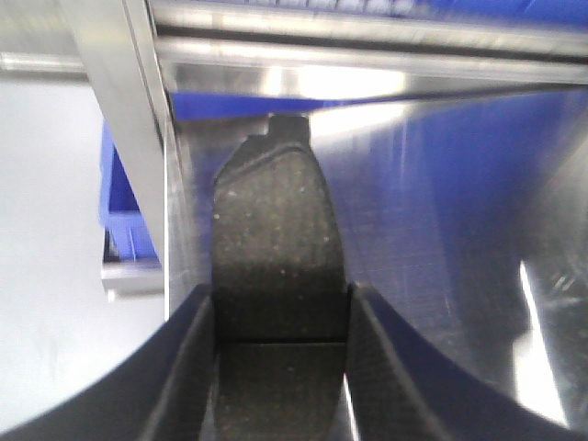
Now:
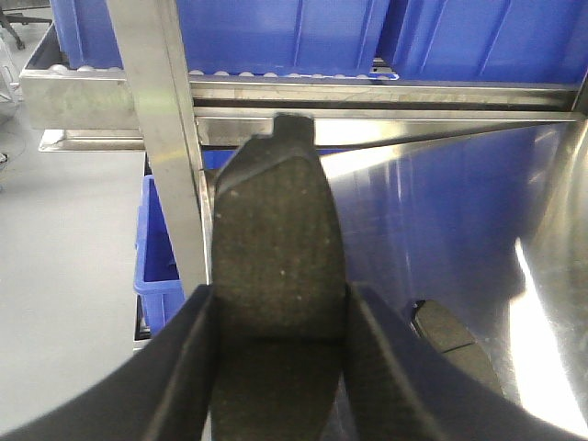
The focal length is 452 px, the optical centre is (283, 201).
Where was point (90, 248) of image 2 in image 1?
[61, 140]
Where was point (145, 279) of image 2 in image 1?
[110, 211]
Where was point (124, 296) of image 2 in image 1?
[98, 197]
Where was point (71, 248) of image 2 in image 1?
[40, 139]
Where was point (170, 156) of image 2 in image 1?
[127, 104]
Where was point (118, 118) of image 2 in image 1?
[58, 46]
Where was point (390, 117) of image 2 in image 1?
[404, 65]
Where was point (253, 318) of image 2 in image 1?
moved
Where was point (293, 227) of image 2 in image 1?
moved
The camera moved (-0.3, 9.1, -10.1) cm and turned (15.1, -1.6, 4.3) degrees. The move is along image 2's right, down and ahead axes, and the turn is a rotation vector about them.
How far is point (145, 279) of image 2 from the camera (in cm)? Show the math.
Same point in image 1: (110, 211)
Lens distortion: small
Corrected for the turn = (110, 211) rotated by (-15.1, 1.6, -4.3) degrees = (123, 346)
Shift in y = 346 - 279 = 67 px
Pixels from centre = 346 - 201 = 145 px
Depth = (focal length * move down - pixels from centre * move ahead) / shift = (452 * 9.1 - 145 * (-10.1)) / 67 = (4113.2 - (-1464.5)) / 67 = 5577.7 / 67 = 83.2 cm
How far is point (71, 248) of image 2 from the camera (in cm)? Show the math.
Same point in image 1: (40, 139)
Lens distortion: small
Corrected for the turn = (40, 139) rotated by (-15.1, 1.6, -4.3) degrees = (56, 277)
Shift in y = 277 - 248 = 29 px
Pixels from centre = 277 - 201 = 76 px
Depth = (focal length * move down - pixels from centre * move ahead) / shift = (452 * 9.1 - 76 * (-10.1)) / 29 = (4113.2 - (-767.6)) / 29 = 4880.8 / 29 = 168.3 cm
